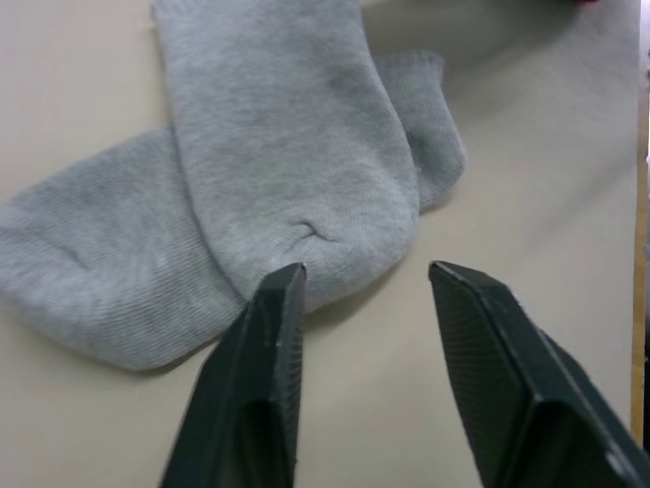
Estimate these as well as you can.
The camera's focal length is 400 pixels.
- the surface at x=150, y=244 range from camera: 0.123 m
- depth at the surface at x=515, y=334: 0.064 m
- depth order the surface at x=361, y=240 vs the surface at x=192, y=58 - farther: the surface at x=192, y=58
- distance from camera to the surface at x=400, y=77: 0.162 m
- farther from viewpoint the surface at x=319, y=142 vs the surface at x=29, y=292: the surface at x=319, y=142
